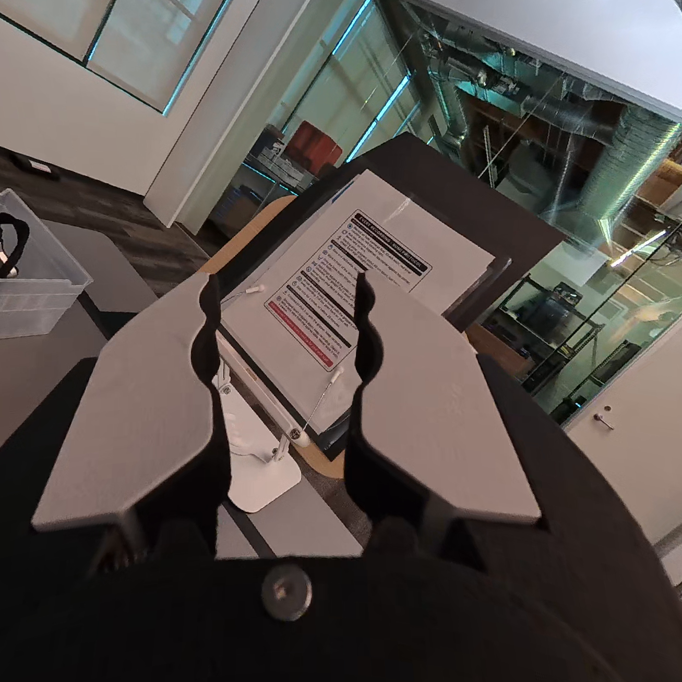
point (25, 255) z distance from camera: 0.529m
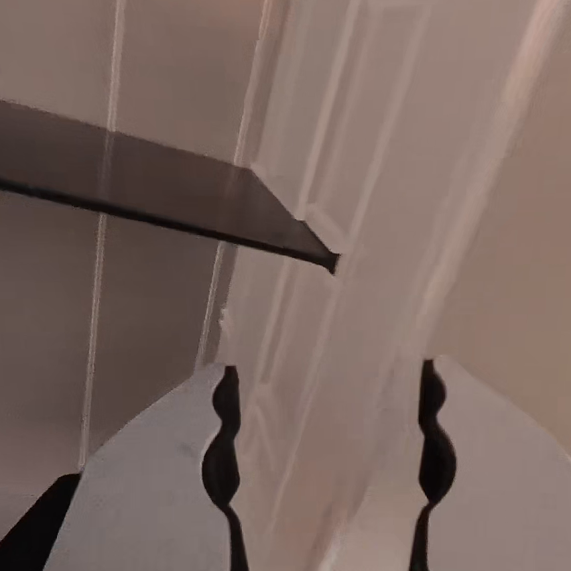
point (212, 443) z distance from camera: 0.097m
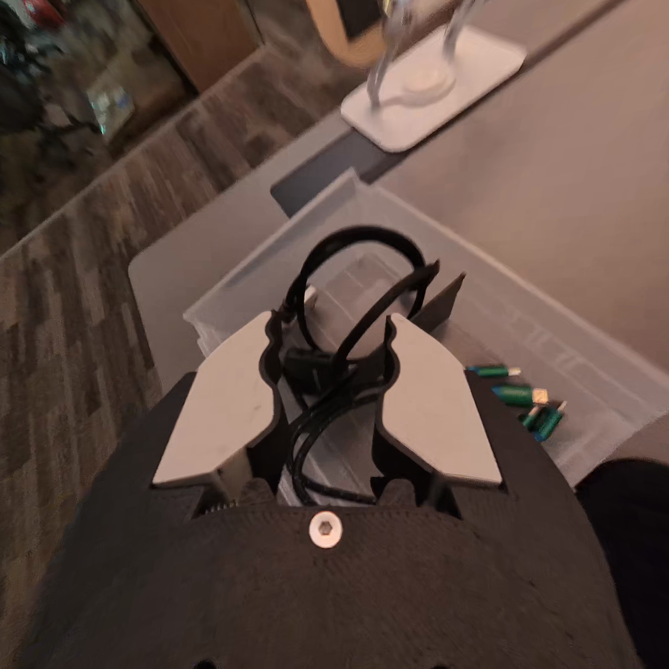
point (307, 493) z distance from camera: 0.195m
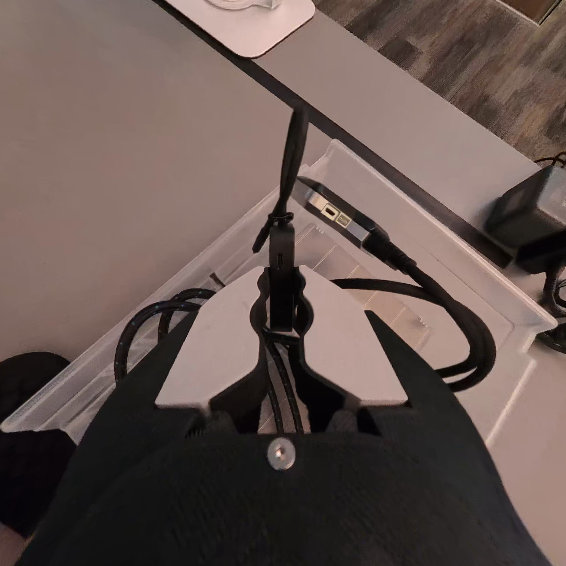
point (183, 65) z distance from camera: 0.330m
